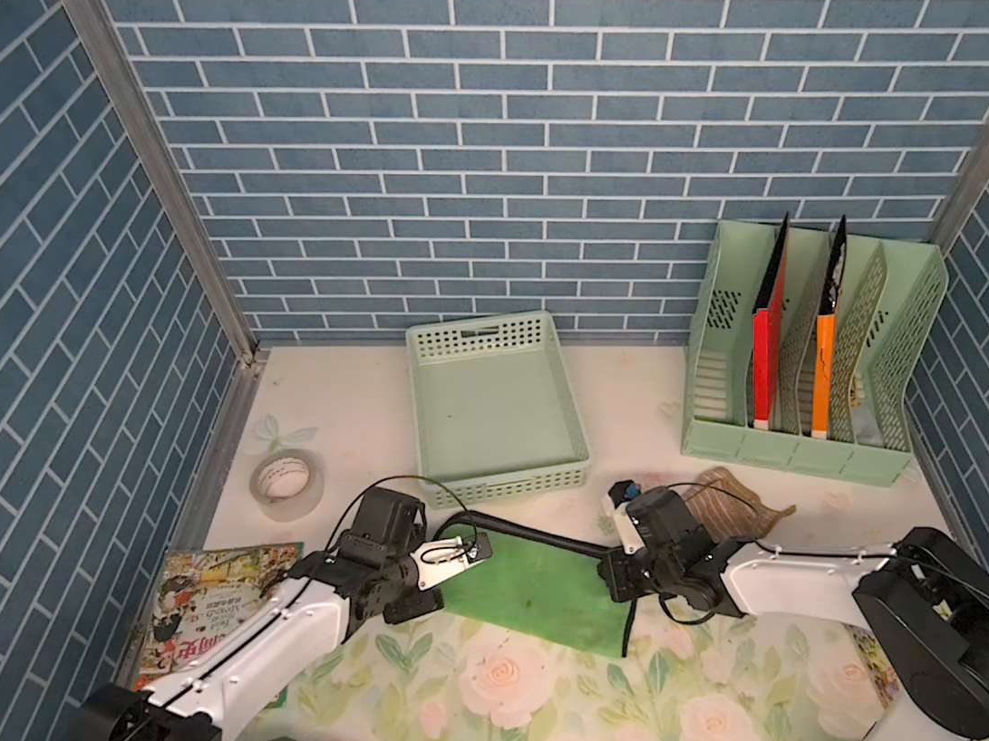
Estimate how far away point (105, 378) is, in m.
0.86
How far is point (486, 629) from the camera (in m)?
0.89
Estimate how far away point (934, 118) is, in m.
0.94
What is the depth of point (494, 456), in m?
1.08
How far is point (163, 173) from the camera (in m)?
0.97
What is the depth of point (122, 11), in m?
0.83
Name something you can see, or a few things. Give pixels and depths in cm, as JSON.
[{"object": "green file organizer", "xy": [818, 339], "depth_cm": 86.4}, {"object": "green plastic basket", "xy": [495, 417], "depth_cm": 112.7}, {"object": "red folder", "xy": [765, 325], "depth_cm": 88.0}, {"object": "orange folder", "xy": [828, 317], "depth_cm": 84.9}, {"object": "roll of clear tape", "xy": [288, 485], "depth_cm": 103.0}]
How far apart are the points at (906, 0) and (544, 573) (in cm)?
86.9
